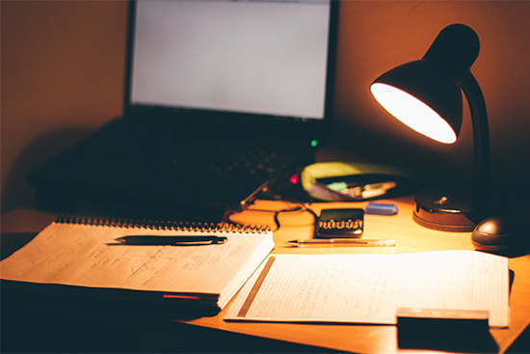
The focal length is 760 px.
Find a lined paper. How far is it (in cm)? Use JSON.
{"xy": [373, 287], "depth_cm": 83.3}
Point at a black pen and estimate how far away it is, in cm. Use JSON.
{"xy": [172, 240], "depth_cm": 94.3}
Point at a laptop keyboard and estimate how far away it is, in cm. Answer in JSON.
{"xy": [193, 151], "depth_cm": 115.7}
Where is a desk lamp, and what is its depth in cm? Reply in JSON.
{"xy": [443, 121], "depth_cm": 87.9}
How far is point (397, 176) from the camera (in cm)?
113.3
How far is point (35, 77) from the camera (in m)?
1.225
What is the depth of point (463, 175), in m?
1.184
